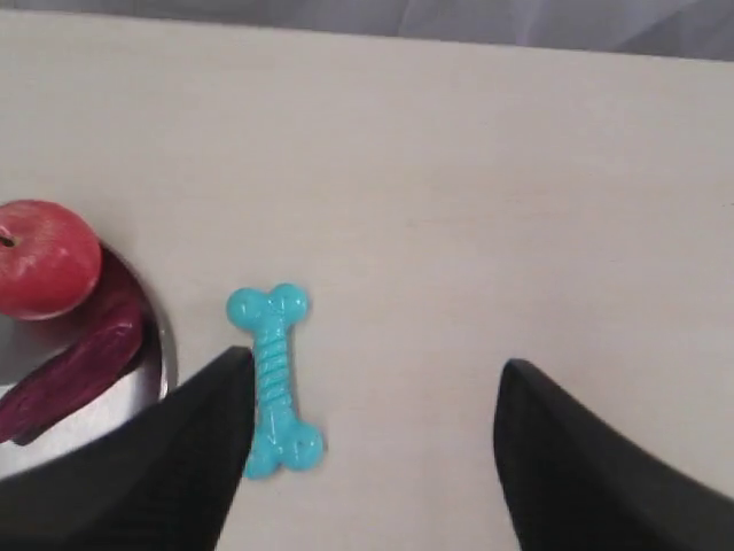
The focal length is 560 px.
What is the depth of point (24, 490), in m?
0.06
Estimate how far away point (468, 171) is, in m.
0.52
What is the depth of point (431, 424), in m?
0.42
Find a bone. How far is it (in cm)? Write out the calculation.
Pixel: (273, 377)
Endpoints: (266, 292), (284, 467)
Size in the image = √((284 - 266)² + (467 - 292)²) = 176 px
Real size ≈ 12.5 cm
Distance from the camera = focal length · real size / size in the image = 560 · 12.5 / 176 = 39.8 cm
